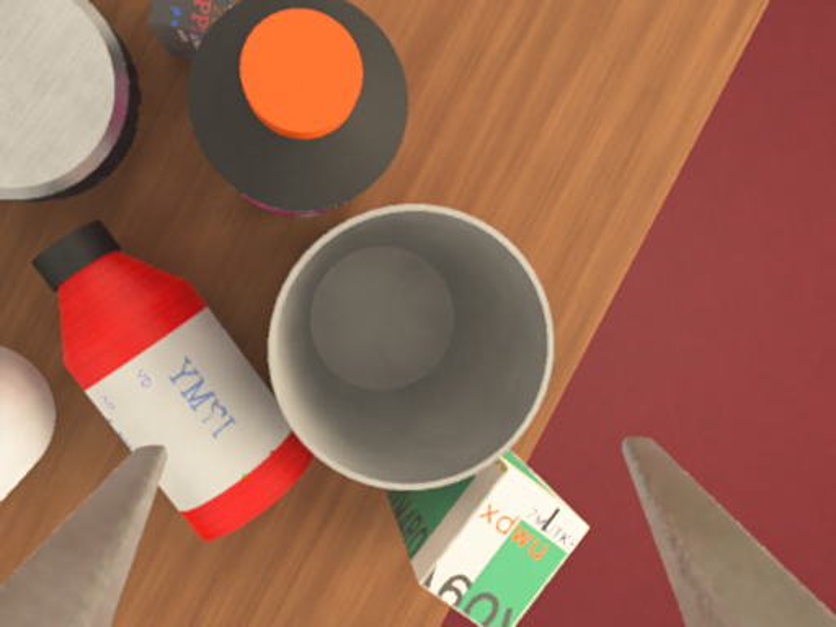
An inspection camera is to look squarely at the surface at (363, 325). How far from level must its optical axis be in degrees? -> 90
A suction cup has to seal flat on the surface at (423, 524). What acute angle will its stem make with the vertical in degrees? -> 90
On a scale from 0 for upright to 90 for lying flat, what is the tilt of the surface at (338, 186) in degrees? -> 35
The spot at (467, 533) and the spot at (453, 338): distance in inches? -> 4
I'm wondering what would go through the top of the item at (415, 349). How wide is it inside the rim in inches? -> 4
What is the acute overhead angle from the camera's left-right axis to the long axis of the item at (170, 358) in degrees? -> 56
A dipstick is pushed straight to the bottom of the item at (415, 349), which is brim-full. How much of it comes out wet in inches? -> 4
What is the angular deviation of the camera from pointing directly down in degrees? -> 11
